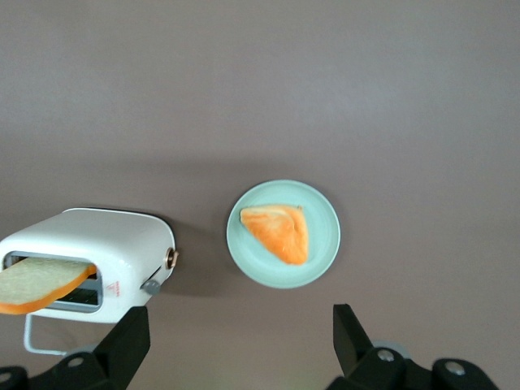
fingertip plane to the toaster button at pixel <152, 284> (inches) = 11.2
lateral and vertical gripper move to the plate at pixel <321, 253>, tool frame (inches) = 4.4 right; 4.0 down
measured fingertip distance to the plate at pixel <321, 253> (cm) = 42.8
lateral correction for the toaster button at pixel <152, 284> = left
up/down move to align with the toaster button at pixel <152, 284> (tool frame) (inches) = 4.5 down
